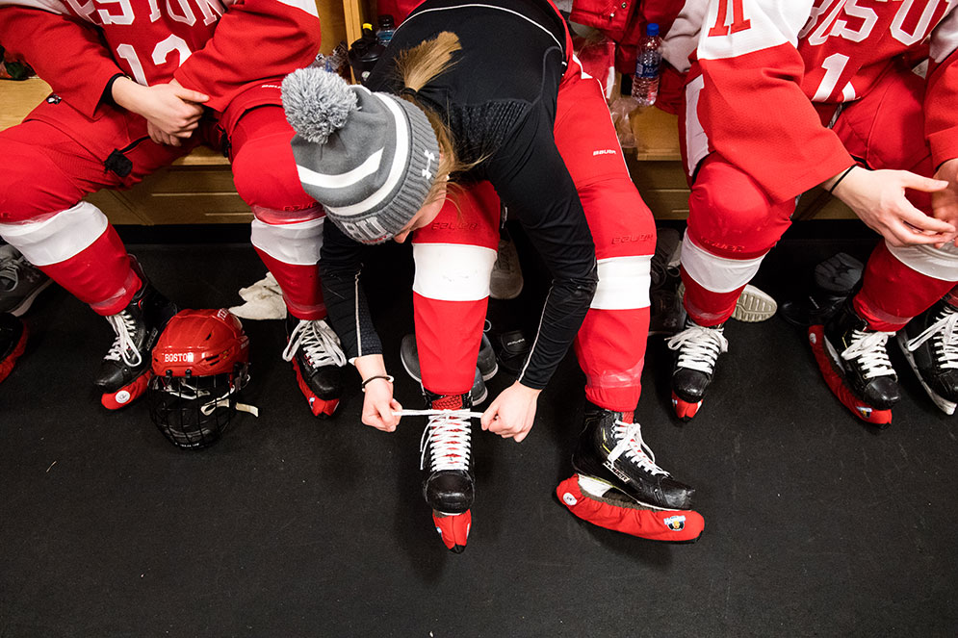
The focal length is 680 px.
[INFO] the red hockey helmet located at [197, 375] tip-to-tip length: 0.28 metres
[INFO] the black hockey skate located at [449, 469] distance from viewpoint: 1.19 metres
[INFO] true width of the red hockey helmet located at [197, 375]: 0.18 metres
